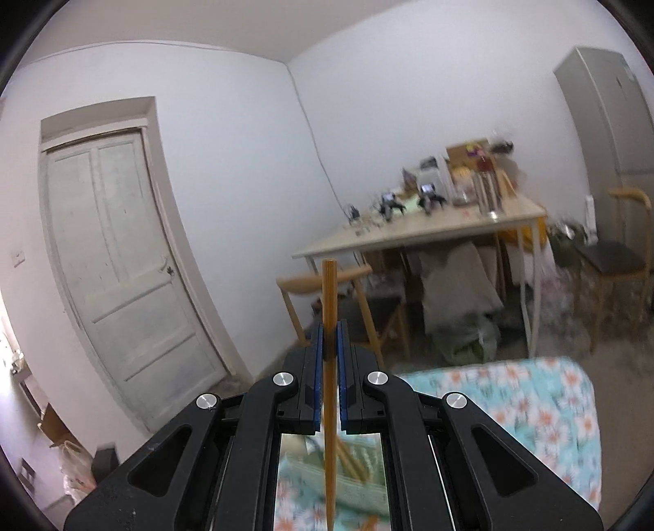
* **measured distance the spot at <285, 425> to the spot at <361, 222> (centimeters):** 166.6
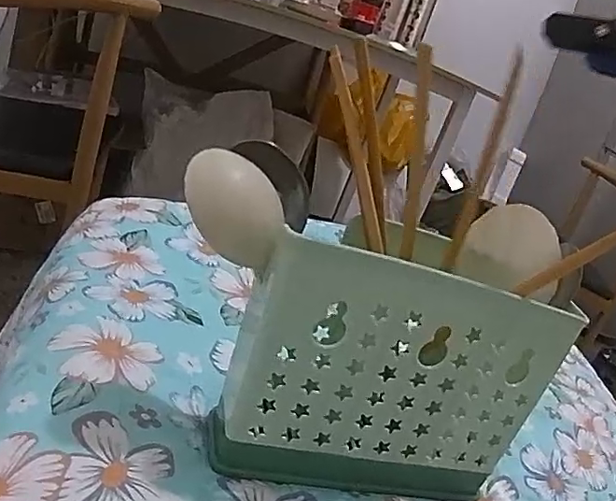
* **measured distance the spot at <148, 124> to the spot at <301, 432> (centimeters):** 127.4
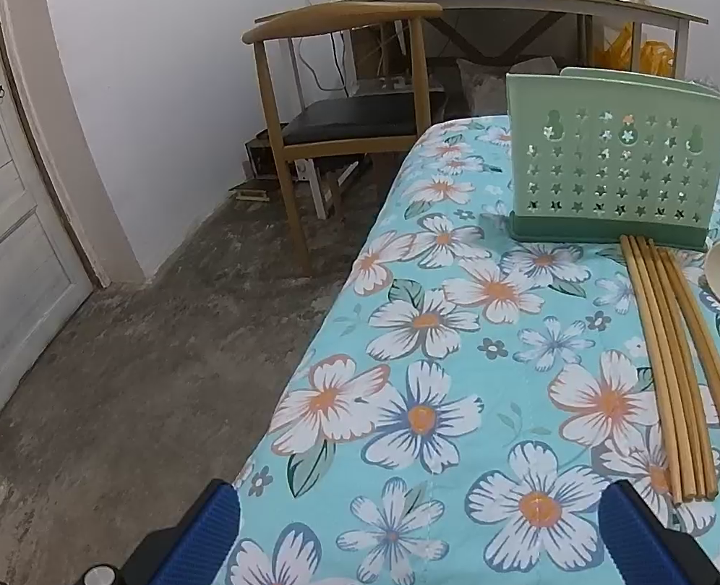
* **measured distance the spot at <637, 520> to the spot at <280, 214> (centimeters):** 164.0
